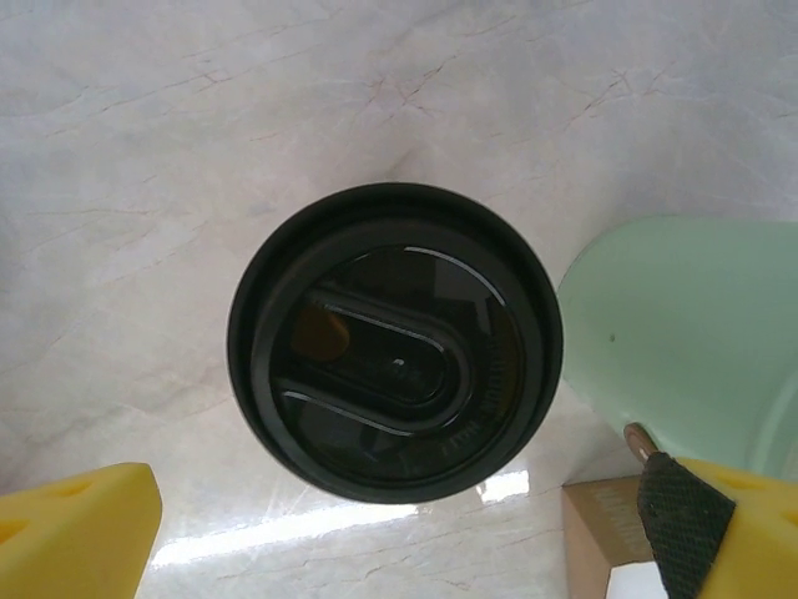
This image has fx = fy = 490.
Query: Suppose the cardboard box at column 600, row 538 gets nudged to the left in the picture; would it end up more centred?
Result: Yes
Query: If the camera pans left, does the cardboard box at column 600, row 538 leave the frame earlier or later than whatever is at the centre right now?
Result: Earlier
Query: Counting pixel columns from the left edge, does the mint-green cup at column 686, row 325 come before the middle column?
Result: No
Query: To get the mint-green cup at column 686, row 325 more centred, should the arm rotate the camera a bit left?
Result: No
